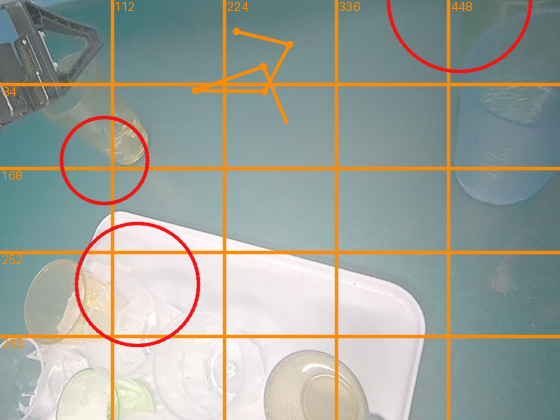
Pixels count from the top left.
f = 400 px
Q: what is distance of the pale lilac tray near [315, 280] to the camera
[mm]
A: 423
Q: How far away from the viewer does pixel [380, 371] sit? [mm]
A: 384
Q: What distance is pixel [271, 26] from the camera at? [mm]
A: 558
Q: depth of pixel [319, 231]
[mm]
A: 442
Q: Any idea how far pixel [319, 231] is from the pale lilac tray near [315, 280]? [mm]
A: 49
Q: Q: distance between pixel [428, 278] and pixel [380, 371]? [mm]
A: 89
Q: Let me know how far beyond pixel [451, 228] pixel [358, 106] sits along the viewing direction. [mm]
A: 67
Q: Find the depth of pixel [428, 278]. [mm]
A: 406
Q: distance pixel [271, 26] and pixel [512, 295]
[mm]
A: 396
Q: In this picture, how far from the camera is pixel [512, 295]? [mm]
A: 388
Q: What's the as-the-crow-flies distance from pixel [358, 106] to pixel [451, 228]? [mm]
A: 156
